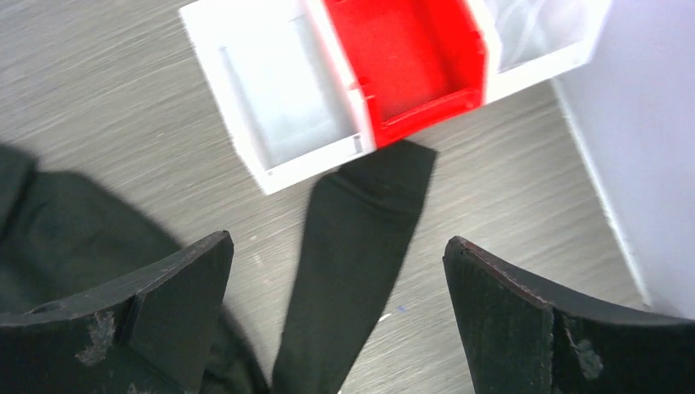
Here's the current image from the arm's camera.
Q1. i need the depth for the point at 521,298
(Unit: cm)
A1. 8.6

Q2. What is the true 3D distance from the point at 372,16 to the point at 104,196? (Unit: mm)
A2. 352

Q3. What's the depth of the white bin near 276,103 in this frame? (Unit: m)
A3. 0.401

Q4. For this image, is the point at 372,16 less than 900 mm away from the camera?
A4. Yes.

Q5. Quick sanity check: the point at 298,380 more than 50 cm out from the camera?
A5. No.

